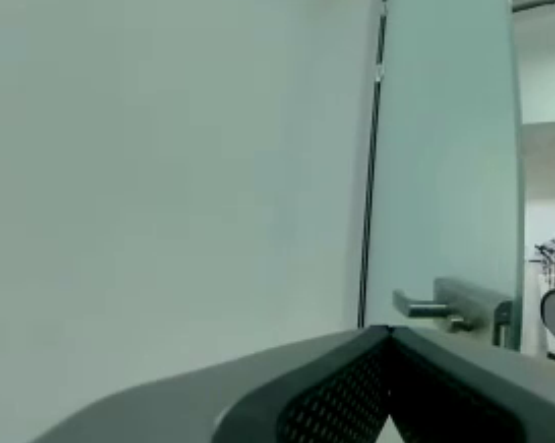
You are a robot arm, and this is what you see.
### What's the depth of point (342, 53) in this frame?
Approximately 111.3 centimetres.

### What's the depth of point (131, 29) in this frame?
Approximately 69.8 centimetres.

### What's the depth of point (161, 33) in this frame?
Approximately 75.2 centimetres.

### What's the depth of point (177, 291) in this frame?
Approximately 87.5 centimetres.

